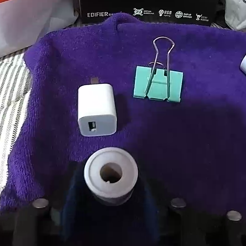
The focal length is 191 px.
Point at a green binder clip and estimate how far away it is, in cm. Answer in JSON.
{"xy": [158, 86], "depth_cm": 15.7}
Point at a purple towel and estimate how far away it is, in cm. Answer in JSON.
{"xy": [205, 151], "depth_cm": 13.4}
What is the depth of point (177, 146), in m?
0.138
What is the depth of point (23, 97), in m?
0.175
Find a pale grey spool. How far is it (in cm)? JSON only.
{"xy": [110, 175], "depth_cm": 10.7}
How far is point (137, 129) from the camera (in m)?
0.146
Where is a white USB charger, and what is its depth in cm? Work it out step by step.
Location: (96, 109)
Edges: (95, 83), (97, 136)
Apparent size = √((97 - 95)² + (136 - 83)²) = 53 px
True size ≈ 3.8 cm
Depth = focal length × true size / apparent size = 191 × 3.8 / 53 = 13.7 cm
